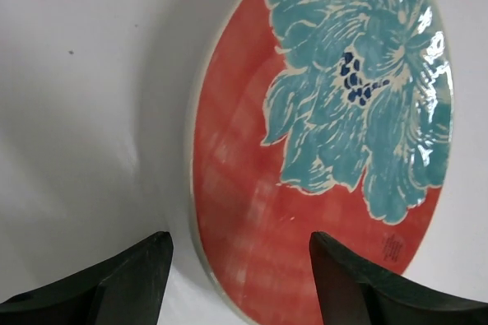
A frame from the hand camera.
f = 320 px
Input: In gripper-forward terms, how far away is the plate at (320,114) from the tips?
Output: 6.5 cm
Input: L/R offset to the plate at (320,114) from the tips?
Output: right 4.4 cm
